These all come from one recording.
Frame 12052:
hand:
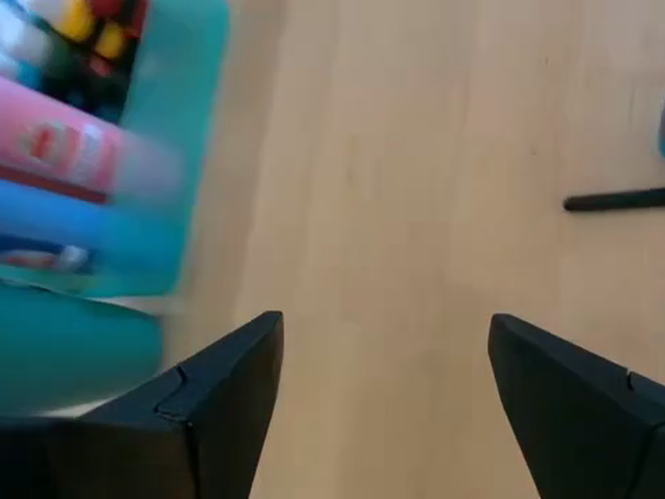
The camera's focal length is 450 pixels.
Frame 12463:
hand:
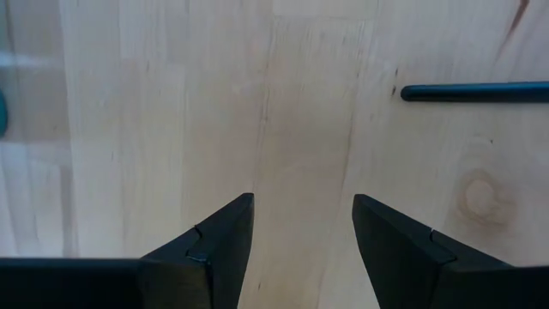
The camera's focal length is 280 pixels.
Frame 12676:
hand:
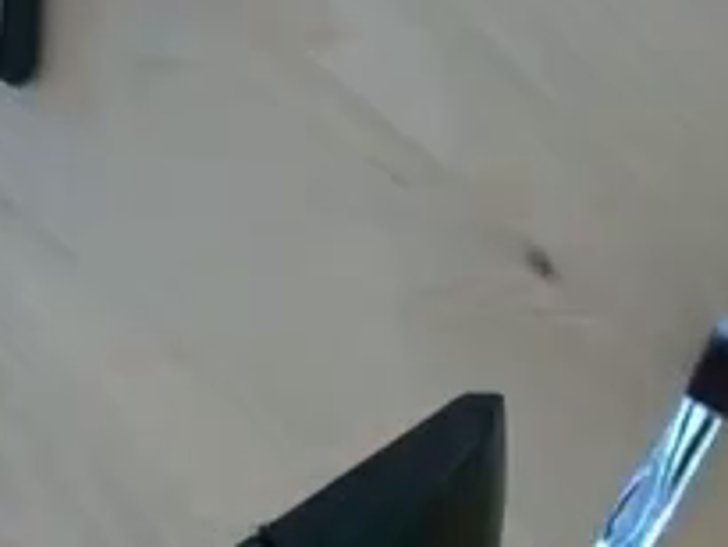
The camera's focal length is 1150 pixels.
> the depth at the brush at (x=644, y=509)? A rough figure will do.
6 inches
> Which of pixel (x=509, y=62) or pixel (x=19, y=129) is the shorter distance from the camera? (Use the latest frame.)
Pixel (x=509, y=62)
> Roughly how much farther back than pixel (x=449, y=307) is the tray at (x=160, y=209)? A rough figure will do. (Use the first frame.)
4 inches
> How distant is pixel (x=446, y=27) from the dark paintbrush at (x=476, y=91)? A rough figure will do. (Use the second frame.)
1 inch
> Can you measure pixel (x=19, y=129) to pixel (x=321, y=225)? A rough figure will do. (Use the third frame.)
2 inches
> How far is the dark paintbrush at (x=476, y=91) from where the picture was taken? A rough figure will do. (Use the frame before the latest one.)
4 inches
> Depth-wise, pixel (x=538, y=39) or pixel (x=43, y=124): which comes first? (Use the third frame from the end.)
Pixel (x=538, y=39)
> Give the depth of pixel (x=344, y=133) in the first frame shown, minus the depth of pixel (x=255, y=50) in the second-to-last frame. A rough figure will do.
5 inches
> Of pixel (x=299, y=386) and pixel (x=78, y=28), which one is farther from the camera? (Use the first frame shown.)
Pixel (x=78, y=28)
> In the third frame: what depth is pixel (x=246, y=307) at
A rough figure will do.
7 inches
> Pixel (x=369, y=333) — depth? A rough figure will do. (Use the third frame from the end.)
10 inches
